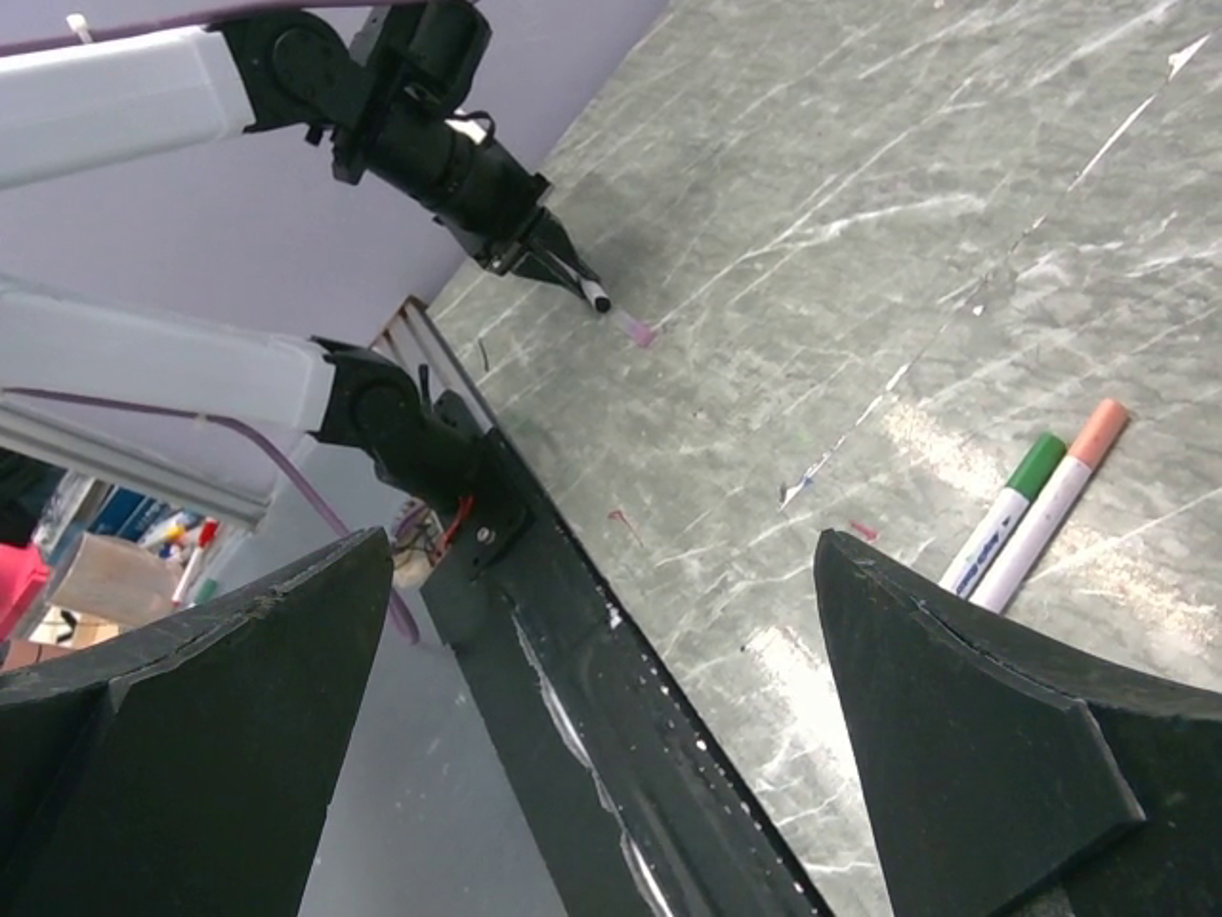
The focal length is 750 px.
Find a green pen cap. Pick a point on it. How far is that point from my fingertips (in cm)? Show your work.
Where the fingertips would meet: at (598, 548), depth ≈ 14.9 cm
Green pen cap: at (1033, 472), depth ≈ 33.0 cm
Forward = object depth − fingertip depth = 33.0 − 14.9 = 18.1 cm
Right of the fingertips ≈ 18.6 cm
Down from the fingertips ≈ -1.0 cm
Distance = √(forward² + right² + down²) = √(18.1² + 18.6² + (-1.0)²) = 26.0 cm
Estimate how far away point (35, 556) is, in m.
1.166
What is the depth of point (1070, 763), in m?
0.063
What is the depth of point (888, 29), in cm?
52.2
